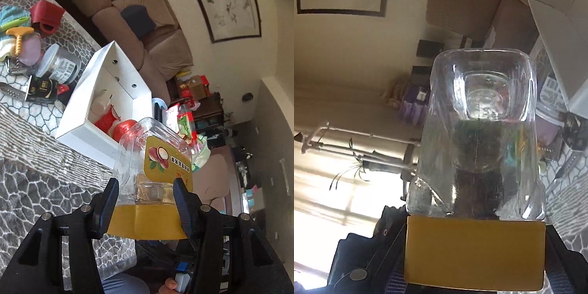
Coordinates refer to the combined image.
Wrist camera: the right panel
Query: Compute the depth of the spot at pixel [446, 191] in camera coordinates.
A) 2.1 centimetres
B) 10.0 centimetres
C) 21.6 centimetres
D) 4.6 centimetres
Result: B
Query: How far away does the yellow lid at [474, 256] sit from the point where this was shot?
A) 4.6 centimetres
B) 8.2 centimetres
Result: B
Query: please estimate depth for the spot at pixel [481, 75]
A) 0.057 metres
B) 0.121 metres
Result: B
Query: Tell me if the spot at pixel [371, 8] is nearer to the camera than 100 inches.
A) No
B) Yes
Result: B
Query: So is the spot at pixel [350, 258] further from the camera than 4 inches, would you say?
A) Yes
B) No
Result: A
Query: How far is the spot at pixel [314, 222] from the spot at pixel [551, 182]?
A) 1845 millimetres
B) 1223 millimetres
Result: A
